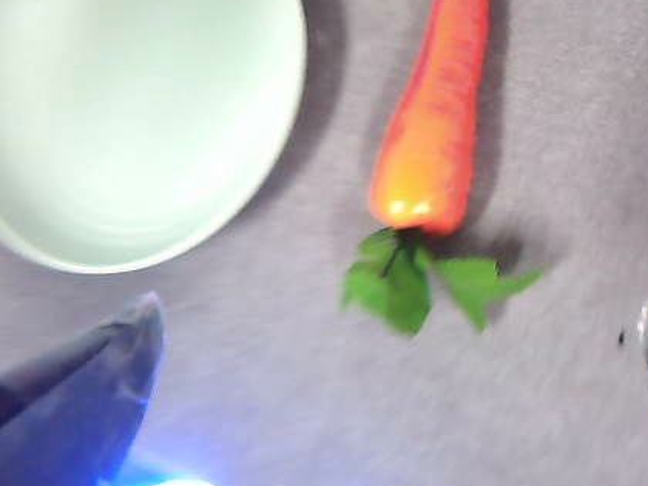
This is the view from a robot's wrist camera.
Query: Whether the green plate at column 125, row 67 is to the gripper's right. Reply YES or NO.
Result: NO
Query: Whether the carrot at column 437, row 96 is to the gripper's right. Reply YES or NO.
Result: YES
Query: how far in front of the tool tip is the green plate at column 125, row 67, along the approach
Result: 0.247 m
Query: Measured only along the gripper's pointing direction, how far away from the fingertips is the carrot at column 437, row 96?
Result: 0.168 m
